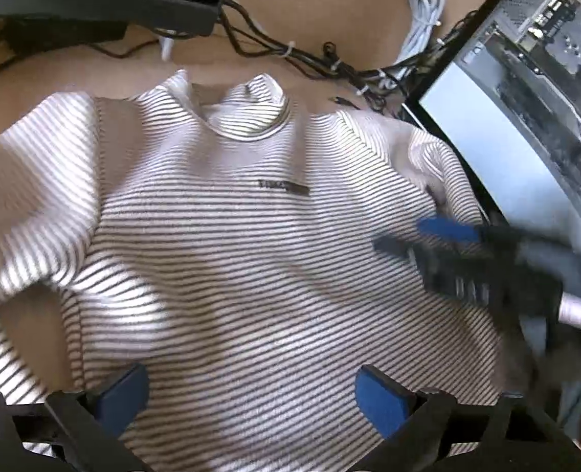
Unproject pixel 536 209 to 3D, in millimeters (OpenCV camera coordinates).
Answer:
(275, -36, 362)

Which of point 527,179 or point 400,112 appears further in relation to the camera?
point 400,112

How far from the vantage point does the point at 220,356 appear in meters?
0.166

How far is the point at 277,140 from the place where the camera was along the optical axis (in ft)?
0.907

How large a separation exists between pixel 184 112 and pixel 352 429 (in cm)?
22.2

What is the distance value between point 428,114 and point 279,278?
38.3 cm

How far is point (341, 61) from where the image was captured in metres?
0.457

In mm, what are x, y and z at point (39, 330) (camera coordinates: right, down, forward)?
(-111, 40, 140)

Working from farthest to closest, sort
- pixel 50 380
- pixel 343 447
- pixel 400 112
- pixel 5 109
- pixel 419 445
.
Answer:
1. pixel 400 112
2. pixel 5 109
3. pixel 343 447
4. pixel 50 380
5. pixel 419 445

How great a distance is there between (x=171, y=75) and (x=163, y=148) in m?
0.124

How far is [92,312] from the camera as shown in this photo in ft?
0.499

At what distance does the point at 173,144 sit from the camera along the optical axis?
225 millimetres

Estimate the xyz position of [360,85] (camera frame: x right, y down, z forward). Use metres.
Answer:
(0.095, -0.198, 0.470)

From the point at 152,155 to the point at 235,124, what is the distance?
7.7 centimetres

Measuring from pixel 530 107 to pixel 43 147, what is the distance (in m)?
0.462

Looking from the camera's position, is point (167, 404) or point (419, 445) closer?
point (419, 445)

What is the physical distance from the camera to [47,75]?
234 millimetres

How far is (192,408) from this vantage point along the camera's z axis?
14.7cm

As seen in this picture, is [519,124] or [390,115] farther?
[390,115]

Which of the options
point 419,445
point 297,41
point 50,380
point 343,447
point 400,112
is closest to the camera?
point 419,445

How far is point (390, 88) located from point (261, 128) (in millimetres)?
314

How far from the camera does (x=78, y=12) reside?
14.2 cm

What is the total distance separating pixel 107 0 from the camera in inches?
5.73
